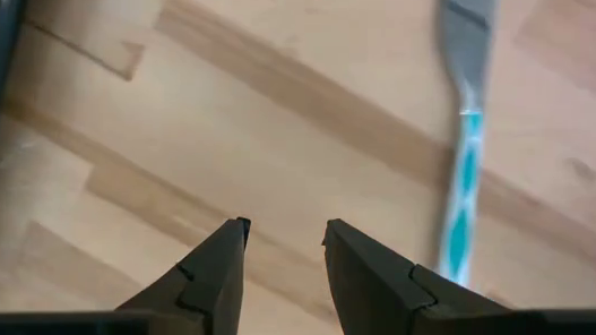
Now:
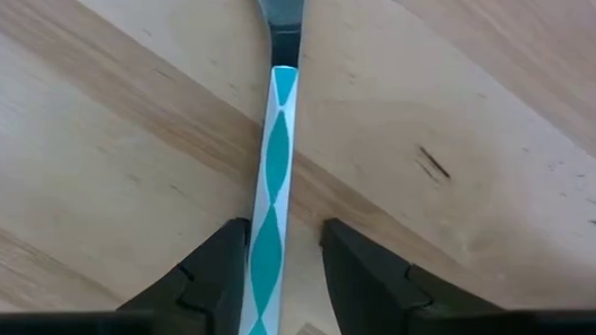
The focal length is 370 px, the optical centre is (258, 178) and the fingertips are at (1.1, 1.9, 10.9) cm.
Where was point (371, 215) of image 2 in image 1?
[535, 207]
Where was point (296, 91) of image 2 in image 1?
[483, 127]
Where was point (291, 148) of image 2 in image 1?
[479, 166]
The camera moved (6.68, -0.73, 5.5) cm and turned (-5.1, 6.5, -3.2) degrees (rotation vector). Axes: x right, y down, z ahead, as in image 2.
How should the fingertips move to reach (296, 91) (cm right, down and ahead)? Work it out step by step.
Same point in image 1: (483, 127)
Lens distortion: small
With the camera's turn undone = (483, 127) rotated by (5.1, -6.5, 3.2) degrees = (435, 108)
Disparity in x = 435 - 296 = 139 px
Pixels from centre = 435 - 258 = 177 px
Depth = (focal length × move right - pixels from centre × move ahead) / disparity = (370 × 6.68 - 177 × 5.5) / 139 = (2471.6 - 973.5) / 139 = 1498.1 / 139 = 10.8 cm
Right of the camera = (x - centre x) × depth / focal length = (296 - 258) × 10.8 / 370 = 1.1 cm
Down from the camera = (y - centre y) × depth / focal length = (91 - 178) × 10.8 / 370 = -2.5 cm
Offset = (right, down, depth) - fingertips = (1.1, -2.5, 10.8) - (1.1, 1.9, 10.9) = (0.0, -4.4, -0.1) cm
Is that point where the fingertips would close? no
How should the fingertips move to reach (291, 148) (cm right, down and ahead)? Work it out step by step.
Same point in image 1: (479, 166)
Lens distortion: small
With the camera's turn undone = (479, 166) rotated by (5.1, -6.5, 3.2) degrees = (428, 145)
Disparity in x = 428 - 291 = 137 px
Pixels from centre = 428 - 258 = 170 px
Depth = (focal length × move right - pixels from centre × move ahead) / disparity = (370 × 6.68 - 170 × 5.5) / 137 = (2471.6 - 935) / 137 = 1536.6 / 137 = 11.2 cm
Right of the camera = (x - centre x) × depth / focal length = (291 - 258) × 11.2 / 370 = 1.0 cm
Down from the camera = (y - centre y) × depth / focal length = (148 - 178) × 11.2 / 370 = -0.9 cm
Offset = (right, down, depth) - fingertips = (1.0, -0.9, 11.2) - (1.1, 1.9, 10.9) = (-0.1, -2.8, 0.3) cm
Is that point where the fingertips would close? no
